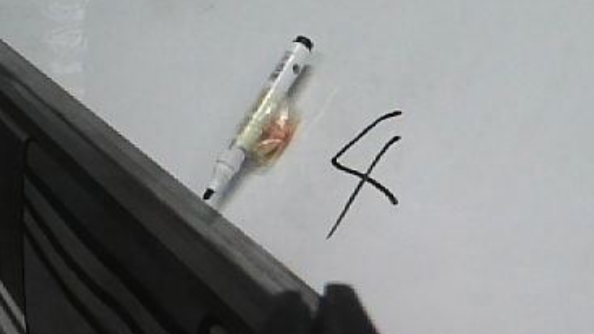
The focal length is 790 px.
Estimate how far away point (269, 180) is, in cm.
50.6
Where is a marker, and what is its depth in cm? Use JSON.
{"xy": [290, 65], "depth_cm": 52.9}
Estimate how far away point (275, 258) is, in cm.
46.6
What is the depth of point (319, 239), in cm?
45.9
